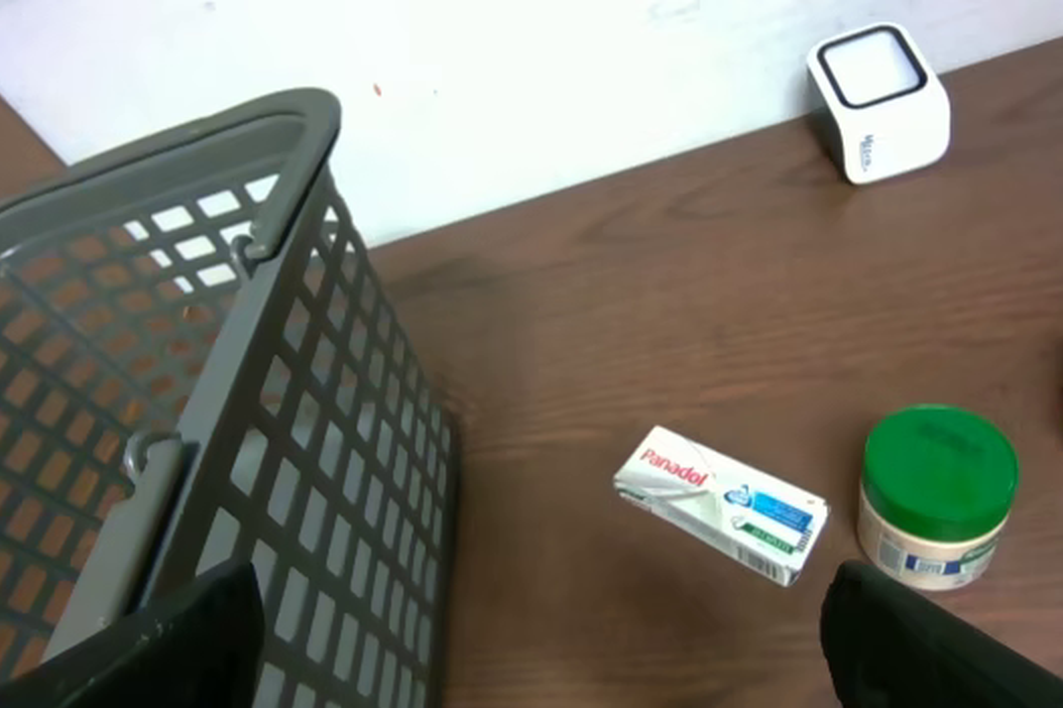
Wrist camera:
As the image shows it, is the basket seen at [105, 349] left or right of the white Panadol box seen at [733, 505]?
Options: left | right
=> left
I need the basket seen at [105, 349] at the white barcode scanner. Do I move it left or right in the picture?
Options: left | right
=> right
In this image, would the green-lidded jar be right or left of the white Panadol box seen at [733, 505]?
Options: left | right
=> right
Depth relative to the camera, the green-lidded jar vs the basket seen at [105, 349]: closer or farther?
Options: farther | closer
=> closer
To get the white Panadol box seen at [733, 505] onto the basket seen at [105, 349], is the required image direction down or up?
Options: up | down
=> up
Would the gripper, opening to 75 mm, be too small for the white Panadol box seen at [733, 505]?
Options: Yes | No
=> No
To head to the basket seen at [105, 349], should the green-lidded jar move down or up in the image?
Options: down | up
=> up
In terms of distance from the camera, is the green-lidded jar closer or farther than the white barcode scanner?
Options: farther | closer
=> closer
